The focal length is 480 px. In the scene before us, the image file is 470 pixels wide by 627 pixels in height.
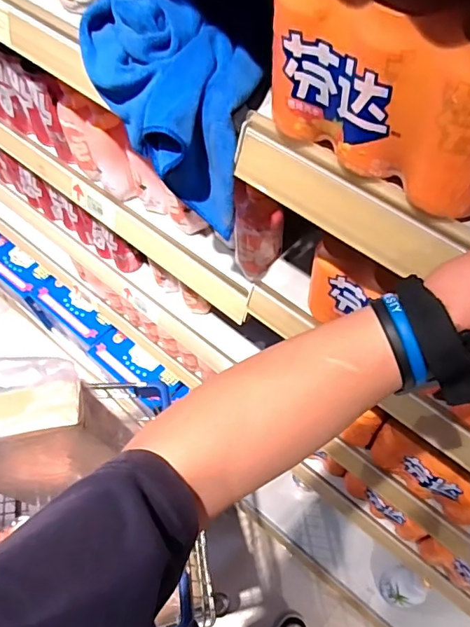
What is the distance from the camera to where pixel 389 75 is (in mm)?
328

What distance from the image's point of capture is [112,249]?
978mm

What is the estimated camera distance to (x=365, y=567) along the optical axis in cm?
120.4

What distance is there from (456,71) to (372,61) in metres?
0.056

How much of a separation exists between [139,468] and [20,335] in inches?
71.97

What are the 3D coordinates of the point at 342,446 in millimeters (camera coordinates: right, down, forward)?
(179, 227, 764)

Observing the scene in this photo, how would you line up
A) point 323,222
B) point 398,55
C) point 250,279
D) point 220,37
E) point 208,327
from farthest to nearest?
point 208,327 > point 250,279 > point 220,37 > point 323,222 > point 398,55

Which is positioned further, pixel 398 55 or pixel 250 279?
pixel 250 279

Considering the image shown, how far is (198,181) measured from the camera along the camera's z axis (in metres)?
0.497

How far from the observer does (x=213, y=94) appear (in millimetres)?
455

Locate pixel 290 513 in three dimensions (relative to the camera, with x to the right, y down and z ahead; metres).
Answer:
(0.161, 0.581, 1.301)

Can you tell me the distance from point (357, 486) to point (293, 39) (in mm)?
828

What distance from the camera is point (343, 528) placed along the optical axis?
1285 mm

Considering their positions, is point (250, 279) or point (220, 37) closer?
point (220, 37)

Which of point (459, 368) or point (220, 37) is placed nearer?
point (459, 368)

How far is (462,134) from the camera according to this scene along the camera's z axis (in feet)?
1.027

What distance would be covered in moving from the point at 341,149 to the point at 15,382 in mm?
606

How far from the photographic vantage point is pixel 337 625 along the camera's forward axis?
4.059ft

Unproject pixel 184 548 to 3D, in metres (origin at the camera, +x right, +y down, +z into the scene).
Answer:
(-0.029, 0.139, 0.265)

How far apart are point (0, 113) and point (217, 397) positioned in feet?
2.604

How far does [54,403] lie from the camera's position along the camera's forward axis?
0.698 metres

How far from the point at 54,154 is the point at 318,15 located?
615 mm

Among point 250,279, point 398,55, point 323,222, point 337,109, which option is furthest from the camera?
point 250,279
